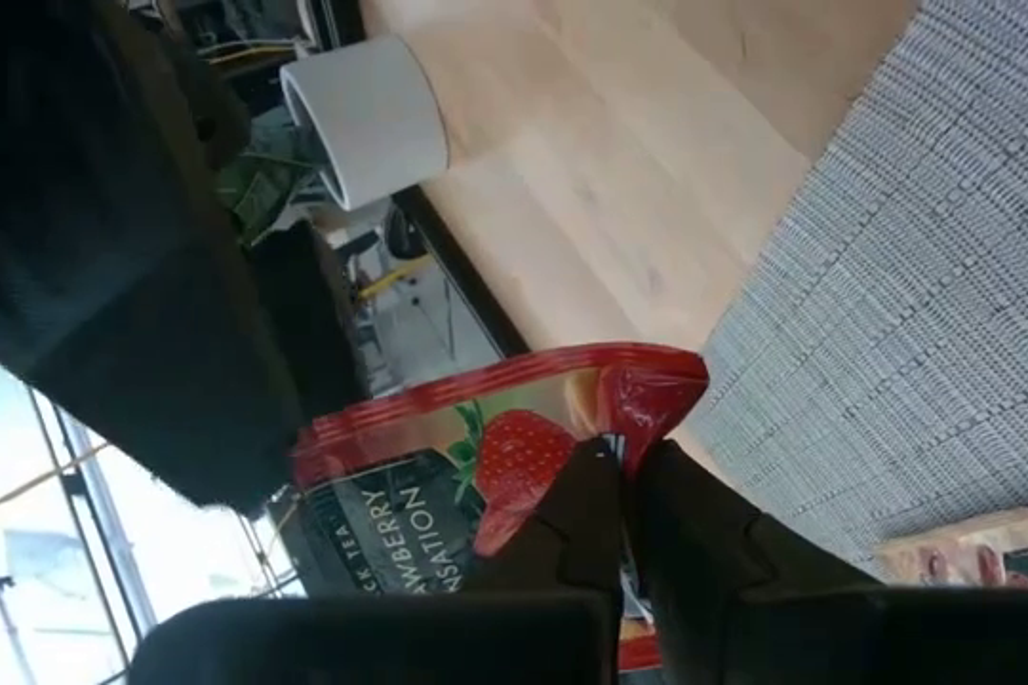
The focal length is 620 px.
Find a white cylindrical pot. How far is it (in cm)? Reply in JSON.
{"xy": [358, 94], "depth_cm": 36.4}
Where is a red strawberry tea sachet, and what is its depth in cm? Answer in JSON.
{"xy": [427, 467], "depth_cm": 10.9}
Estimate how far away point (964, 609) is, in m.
0.034
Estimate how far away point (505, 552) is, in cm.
6.6
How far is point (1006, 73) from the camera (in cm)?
11.1
